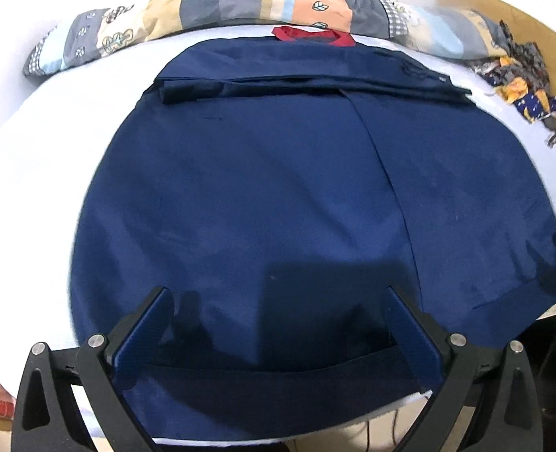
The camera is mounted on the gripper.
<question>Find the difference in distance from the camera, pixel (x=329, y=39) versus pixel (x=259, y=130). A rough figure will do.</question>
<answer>21 centimeters</answer>
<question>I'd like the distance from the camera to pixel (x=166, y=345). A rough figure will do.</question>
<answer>11 centimeters</answer>
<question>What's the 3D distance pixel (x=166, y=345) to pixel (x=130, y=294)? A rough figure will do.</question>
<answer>4 centimeters</answer>
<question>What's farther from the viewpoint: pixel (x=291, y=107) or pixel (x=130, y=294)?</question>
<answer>Pixel (x=291, y=107)</answer>
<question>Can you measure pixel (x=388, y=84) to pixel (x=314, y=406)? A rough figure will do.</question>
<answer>35 centimeters</answer>
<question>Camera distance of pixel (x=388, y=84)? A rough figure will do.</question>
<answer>26 centimeters</answer>
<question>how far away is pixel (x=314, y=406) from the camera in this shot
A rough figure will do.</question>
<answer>10 centimeters</answer>
